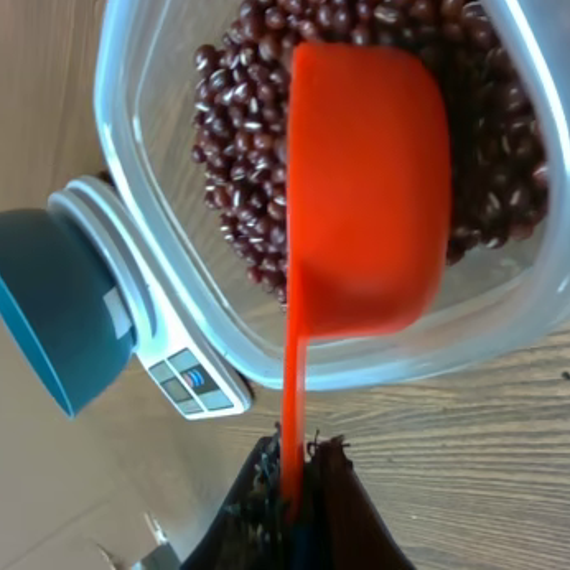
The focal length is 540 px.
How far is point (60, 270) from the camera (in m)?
0.35
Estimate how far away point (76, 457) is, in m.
1.08
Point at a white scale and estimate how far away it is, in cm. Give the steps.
Location: (193, 374)
Edge pixels: (66, 186), (221, 416)
Size in the image = sqrt((221 - 66)**2 + (416 - 186)**2) = 277 px
Real size ~ 21.1 cm
Depth = focal length * real size / size in the image = 540 * 21.1 / 277 = 41.1 cm
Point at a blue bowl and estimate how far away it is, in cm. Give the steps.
Location: (37, 262)
Edge pixels: (6, 212), (109, 385)
Size in the image = sqrt((109 - 6)**2 + (385 - 212)**2) = 201 px
Real size ~ 14.0 cm
Depth = focal length * real size / size in the image = 540 * 14.0 / 201 = 37.6 cm
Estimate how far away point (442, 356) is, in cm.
10.3
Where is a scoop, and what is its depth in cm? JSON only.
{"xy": [369, 157], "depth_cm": 10.2}
